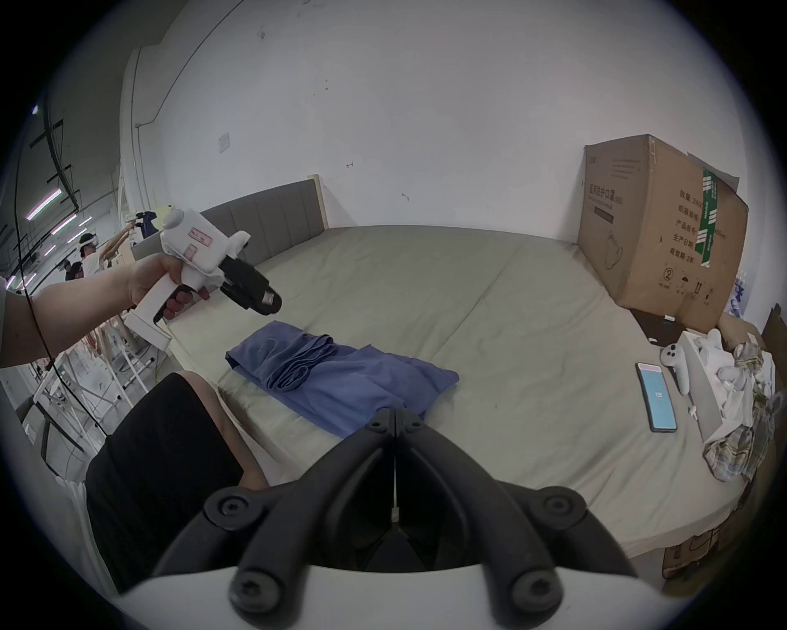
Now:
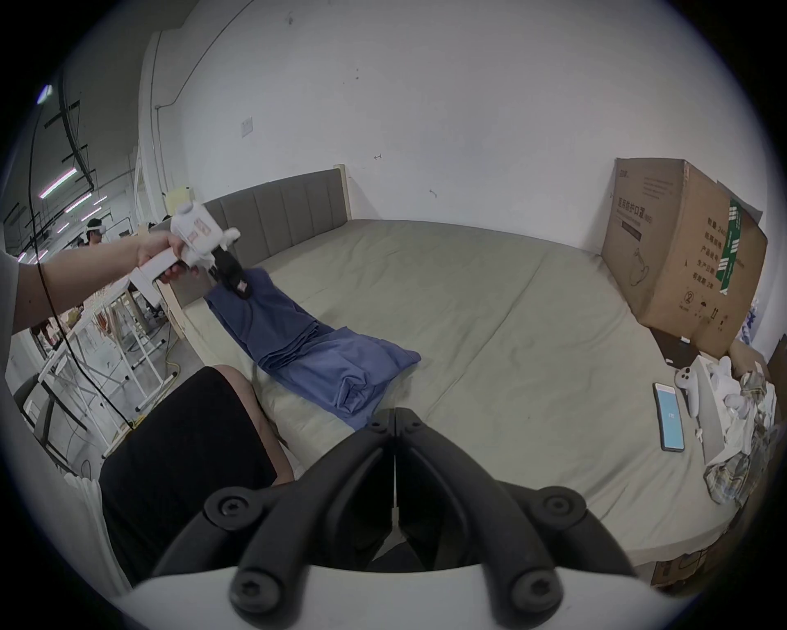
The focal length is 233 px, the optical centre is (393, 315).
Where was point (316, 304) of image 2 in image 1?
[289, 310]
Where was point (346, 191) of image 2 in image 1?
[321, 201]
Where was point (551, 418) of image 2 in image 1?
[521, 405]
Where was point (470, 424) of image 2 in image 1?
[434, 416]
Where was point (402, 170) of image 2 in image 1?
[374, 176]
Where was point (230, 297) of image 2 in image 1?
moved
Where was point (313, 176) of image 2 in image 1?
[287, 188]
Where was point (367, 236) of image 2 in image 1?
[341, 243]
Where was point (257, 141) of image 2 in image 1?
[234, 156]
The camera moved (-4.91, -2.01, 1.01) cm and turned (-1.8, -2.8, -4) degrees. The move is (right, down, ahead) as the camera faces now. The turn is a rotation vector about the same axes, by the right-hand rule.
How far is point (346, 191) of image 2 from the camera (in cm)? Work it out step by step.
In image 1: (321, 201)
Lens distortion: too large to triangulate
Depth by eye: about 136.1 cm
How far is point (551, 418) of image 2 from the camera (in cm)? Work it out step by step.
In image 1: (521, 405)
Lens distortion: too large to triangulate
Depth by eye: about 29.0 cm
